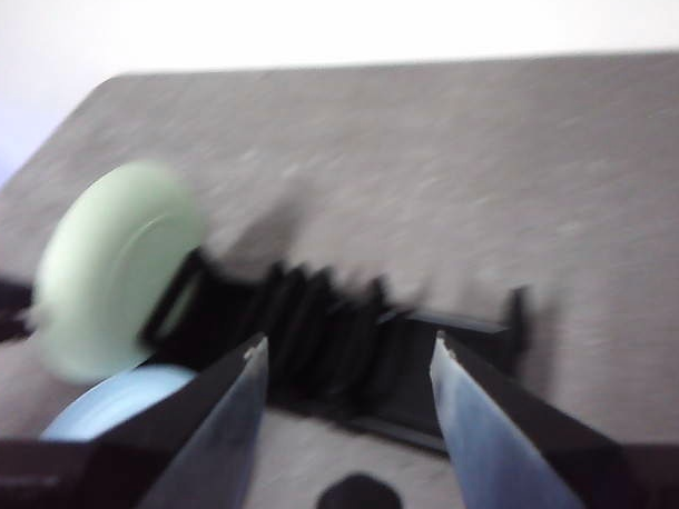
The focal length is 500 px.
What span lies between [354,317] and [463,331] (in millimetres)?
97

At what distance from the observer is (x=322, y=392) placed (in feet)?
1.375

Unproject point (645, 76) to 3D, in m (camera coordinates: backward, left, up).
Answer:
(-0.550, -0.339, 0.199)

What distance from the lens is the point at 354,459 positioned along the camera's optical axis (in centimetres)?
39.7

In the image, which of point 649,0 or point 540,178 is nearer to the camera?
point 540,178

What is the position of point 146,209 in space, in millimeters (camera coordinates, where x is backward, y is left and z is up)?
(-405, 154, 36)

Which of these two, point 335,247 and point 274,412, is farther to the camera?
point 335,247

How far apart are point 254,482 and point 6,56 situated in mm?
1035

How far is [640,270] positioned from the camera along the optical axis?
1.368 feet

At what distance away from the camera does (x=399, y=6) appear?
2.147 ft

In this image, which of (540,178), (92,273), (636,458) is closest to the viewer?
(636,458)

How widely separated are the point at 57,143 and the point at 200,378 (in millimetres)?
894

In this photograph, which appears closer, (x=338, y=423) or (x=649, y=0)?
(x=338, y=423)

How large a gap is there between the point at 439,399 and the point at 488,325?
314 millimetres

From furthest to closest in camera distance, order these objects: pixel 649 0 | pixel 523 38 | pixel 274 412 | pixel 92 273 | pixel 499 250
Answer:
1. pixel 523 38
2. pixel 649 0
3. pixel 499 250
4. pixel 274 412
5. pixel 92 273

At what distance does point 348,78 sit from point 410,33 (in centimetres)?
10.4

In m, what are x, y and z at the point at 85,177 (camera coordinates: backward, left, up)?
(-0.761, 0.379, 0.116)

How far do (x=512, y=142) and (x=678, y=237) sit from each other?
0.193 m

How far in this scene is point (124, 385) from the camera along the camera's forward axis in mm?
453

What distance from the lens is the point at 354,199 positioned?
1.869ft

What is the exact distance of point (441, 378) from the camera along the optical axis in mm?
119

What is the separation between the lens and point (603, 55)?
1.937ft

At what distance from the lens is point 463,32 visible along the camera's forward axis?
651 millimetres
